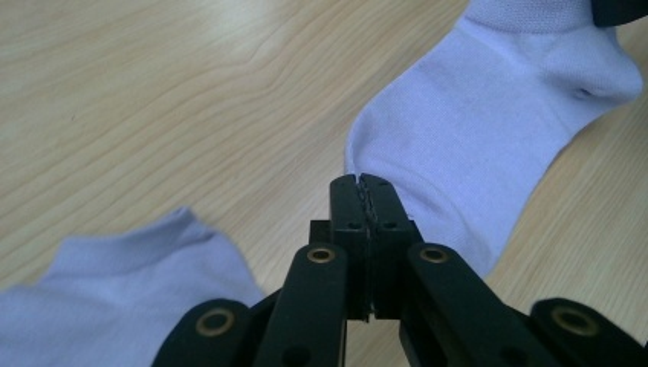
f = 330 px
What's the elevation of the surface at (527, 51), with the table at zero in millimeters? It's 40 mm up.
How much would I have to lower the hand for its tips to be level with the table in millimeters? The tips are 52 mm up.
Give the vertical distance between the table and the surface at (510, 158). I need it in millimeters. It's 20 mm up.
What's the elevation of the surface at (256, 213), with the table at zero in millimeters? Its height is 0 mm.
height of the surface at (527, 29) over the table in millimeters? Its height is 47 mm.
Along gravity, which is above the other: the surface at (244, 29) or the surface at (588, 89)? The surface at (588, 89) is higher.
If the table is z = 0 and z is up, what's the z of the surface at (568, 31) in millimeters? It's 51 mm up.
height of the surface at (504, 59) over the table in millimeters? Its height is 37 mm.
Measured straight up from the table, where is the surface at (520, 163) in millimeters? Its height is 18 mm.
